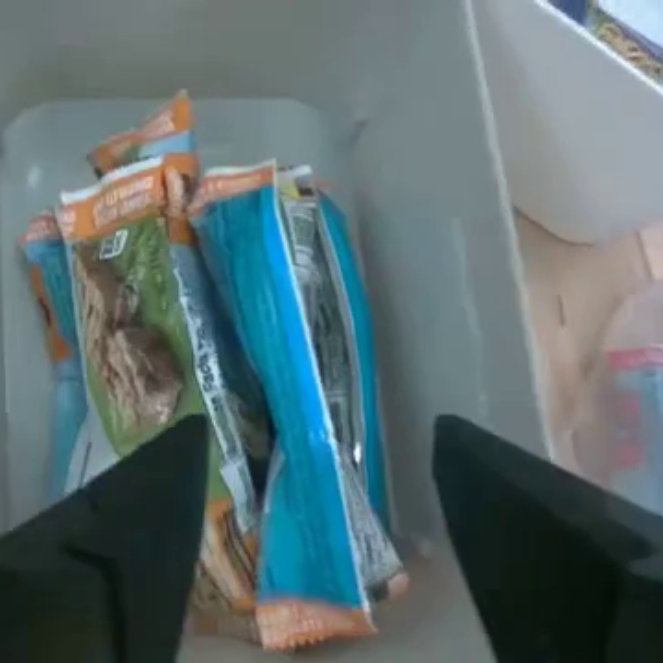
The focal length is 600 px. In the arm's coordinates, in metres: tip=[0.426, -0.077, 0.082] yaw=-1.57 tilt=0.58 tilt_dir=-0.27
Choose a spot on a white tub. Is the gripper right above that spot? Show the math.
White tub: at (632, 129)
Spot straight below the gripper: (269, 443)
Offset right in the picture ≈ 0.107 m
Offset up in the picture ≈ 0.091 m
Picture right, in the arm's axes = (cos(yaw), sin(yaw)) = (cos(-1.57), sin(-1.57)) = (0.001, -1.000)
Picture up, in the arm's axes = (-sin(yaw), cos(yaw)) = (1.000, 0.001)
Move = offset right × picture right + offset up × picture up = 0.107 × (0.001, -1.000) + 0.091 × (1.000, 0.001) = (0.091, -0.107) m
New position = tip + move = (0.426, -0.077) + (0.091, -0.107) = (0.517, -0.184) m
Length of the move = √(0.091² + (-0.107)²) = 0.140 m
Lined up (within 0.02 m)? 0.140 ≥ 0.02, so no
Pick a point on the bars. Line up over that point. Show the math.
Bars: at (291, 371)
Spot straight below the gripper: (269, 443)
Offset right in the picture ≈ 0.005 m
Offset up in the picture ≈ 0.018 m
Picture right, in the arm's axes = (cos(yaw), sin(yaw)) = (cos(-1.57), sin(-1.57)) = (0.001, -1.000)
Picture up, in the arm's axes = (-sin(yaw), cos(yaw)) = (1.000, 0.001)
Move = offset right × picture right + offset up × picture up = 0.005 × (0.001, -1.000) + 0.018 × (1.000, 0.001) = (0.018, -0.005) m
New position = tip + move = (0.426, -0.077) + (0.018, -0.005) = (0.444, -0.082) m
Length of the move = √(0.018² + (-0.005)²) = 0.019 m
Already lined up (within 0.02 m)? 0.019 < 0.02, so yes
